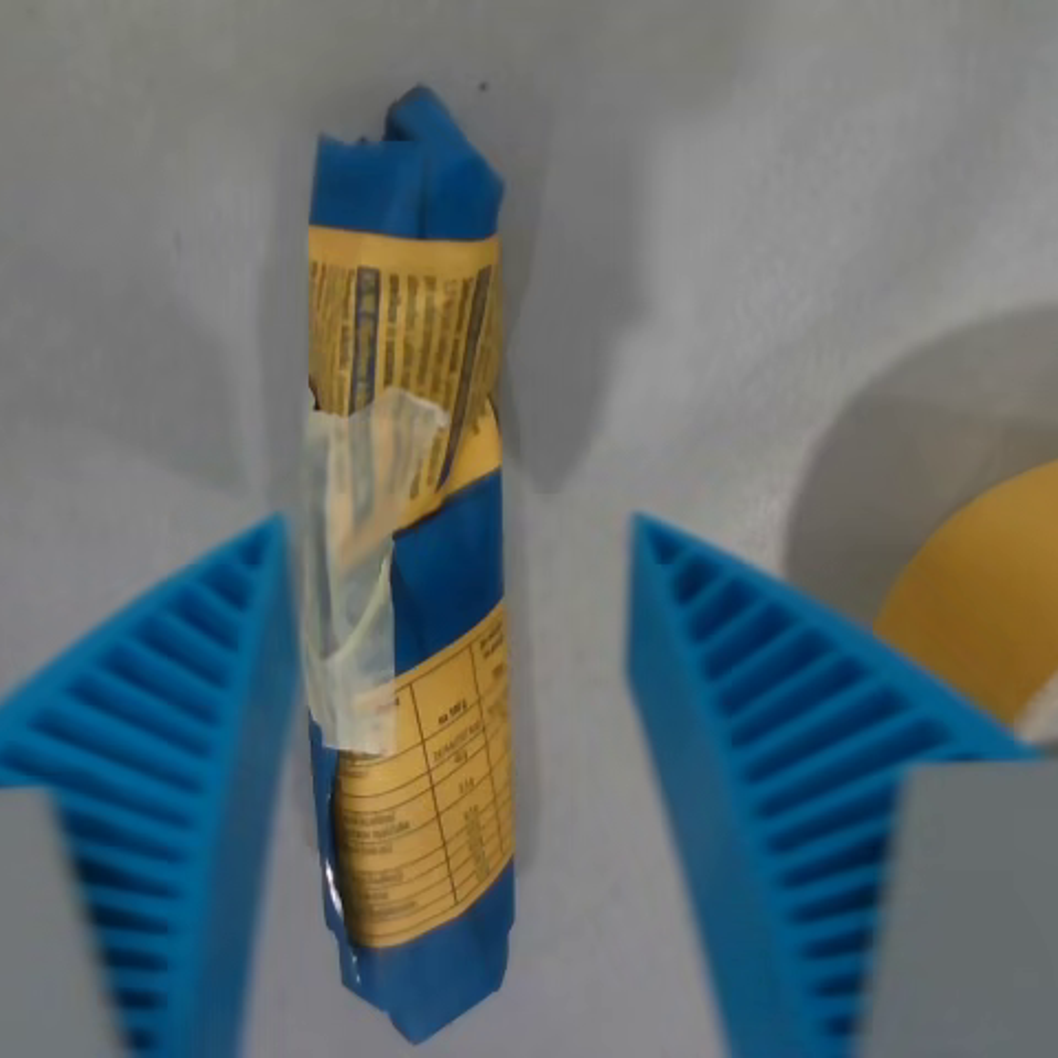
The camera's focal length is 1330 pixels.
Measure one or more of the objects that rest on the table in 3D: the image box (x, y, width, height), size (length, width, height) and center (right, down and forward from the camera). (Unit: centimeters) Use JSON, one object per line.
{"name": "blue and yellow wrapper", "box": [309, 88, 205, 955], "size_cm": [15.0, 3.1, 3.6], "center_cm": [-1.9, 1.1, 21.4]}

